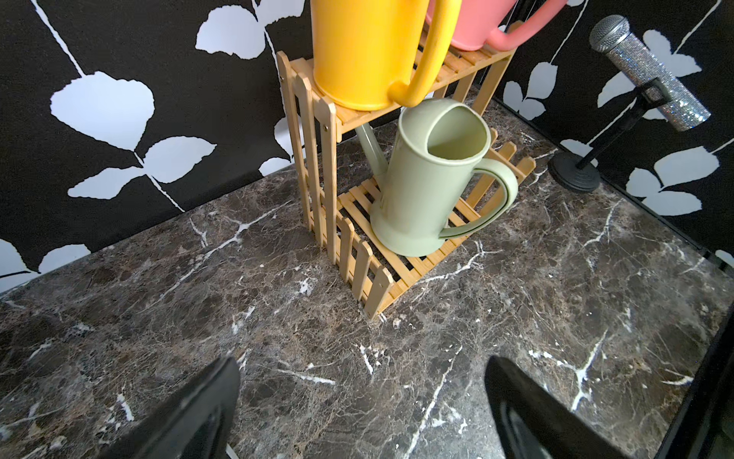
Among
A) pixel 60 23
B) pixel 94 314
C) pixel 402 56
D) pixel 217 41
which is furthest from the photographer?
pixel 94 314

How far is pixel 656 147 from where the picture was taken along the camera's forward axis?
59.0cm

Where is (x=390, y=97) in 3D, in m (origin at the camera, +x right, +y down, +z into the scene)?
(0.026, -0.103, 0.227)

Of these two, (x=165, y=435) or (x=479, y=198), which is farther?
(x=479, y=198)

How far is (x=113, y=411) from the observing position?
1.085 ft

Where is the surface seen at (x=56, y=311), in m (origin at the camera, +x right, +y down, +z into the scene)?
(-0.455, 0.125, 0.383)

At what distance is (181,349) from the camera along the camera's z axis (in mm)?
373

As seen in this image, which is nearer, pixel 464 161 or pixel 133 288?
pixel 464 161

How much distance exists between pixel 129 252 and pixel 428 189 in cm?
49.9

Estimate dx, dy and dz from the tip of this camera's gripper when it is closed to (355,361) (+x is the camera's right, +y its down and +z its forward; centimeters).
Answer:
(-0.8, 14.3, 28.8)

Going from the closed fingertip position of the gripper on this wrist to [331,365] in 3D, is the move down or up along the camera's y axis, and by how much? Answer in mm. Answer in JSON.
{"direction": "down", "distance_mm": 146}

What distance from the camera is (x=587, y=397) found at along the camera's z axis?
383 mm

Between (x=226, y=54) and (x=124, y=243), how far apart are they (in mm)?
347

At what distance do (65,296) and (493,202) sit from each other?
717 millimetres

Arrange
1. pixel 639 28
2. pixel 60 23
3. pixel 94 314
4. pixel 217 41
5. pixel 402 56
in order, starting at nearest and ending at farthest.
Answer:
1. pixel 402 56
2. pixel 60 23
3. pixel 217 41
4. pixel 94 314
5. pixel 639 28

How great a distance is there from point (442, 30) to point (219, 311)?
1.440 ft

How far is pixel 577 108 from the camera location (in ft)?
2.233

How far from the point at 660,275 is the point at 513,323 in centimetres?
33.9

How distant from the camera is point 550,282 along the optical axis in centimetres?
47.4

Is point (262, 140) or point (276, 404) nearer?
point (276, 404)

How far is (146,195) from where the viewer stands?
42.9cm

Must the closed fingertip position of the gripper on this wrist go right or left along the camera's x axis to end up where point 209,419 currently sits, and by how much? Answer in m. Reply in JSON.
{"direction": "left", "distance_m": 0.045}

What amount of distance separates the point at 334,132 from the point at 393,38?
8.1 centimetres

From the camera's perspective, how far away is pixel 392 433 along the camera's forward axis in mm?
344

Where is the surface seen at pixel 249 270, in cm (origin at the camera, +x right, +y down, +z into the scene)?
(-18.9, 7.7, 44.1)

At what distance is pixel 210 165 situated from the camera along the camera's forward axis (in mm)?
464

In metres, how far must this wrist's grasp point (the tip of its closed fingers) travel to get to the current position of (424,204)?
0.277
